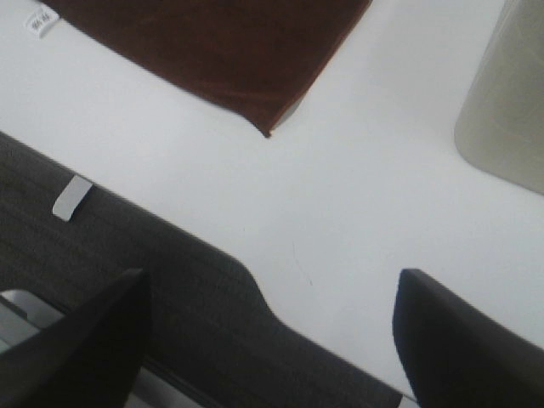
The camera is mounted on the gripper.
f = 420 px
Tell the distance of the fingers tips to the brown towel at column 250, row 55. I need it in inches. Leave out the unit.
12.5
